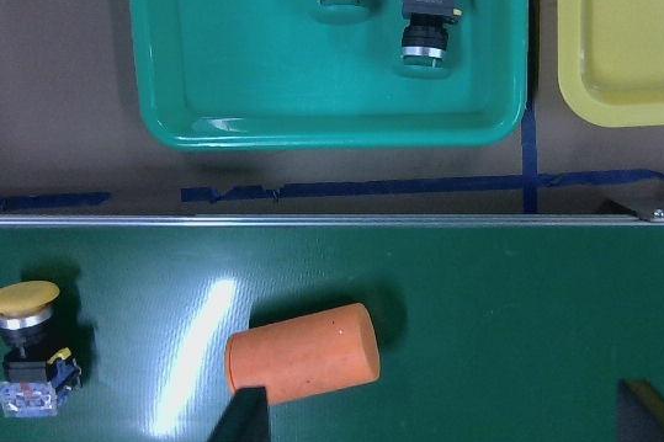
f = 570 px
Copying the photo's arrangement of the plain orange cylinder at (322, 352) and the yellow-capped button at (22, 299) onto a shelf, which side would the plain orange cylinder at (322, 352) occupy, right or left? Return JSON. -> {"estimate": "right"}
Asked to hand over the right-hand one of the two as seen in the picture, which would you give, the plain orange cylinder at (322, 352) or the yellow-capped button at (22, 299)? Return JSON. -> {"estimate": "the plain orange cylinder"}
